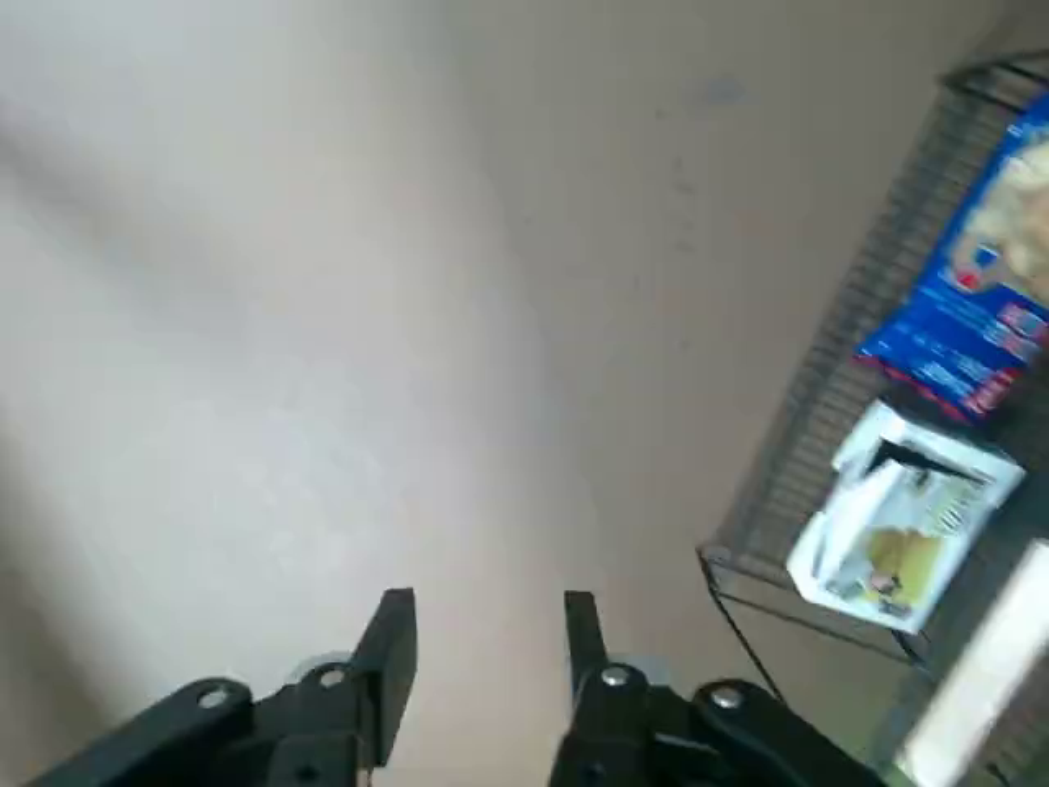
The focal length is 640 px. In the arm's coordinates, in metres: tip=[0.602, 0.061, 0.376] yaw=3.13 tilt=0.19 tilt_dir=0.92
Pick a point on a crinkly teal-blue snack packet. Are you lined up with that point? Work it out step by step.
Crinkly teal-blue snack packet: at (967, 332)
Going straight down, the gripper lands at: (569, 343)
Error right in the image ≈ 0.269 m
Error up in the image ≈ 0.021 m
Image right, in the arm's axes = (cos(yaw), sin(yaw)) = (cos(3.13), sin(3.13)) = (-1.000, 0.012)
Image up, in the arm's axes = (-sin(yaw), cos(yaw)) = (-0.012, -1.000)
Move = error right × image right + error up × image up = 0.269 × (-1.000, 0.012) + 0.021 × (-0.012, -1.000) = (-0.269, -0.018) m
New position = tip + move = (0.602, 0.061) + (-0.269, -0.018) = (0.333, 0.043) m
Length of the move = √((-0.269)² + (-0.018)²) = 0.270 m
Lined up (within 0.02 m)? 0.270 ≥ 0.02, so no
